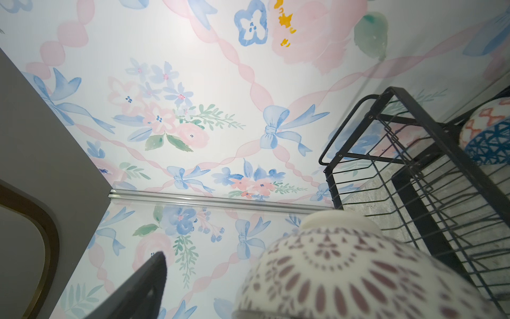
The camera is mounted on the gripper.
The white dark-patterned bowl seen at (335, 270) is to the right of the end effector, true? yep
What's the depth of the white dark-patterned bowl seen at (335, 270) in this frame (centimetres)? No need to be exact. 6
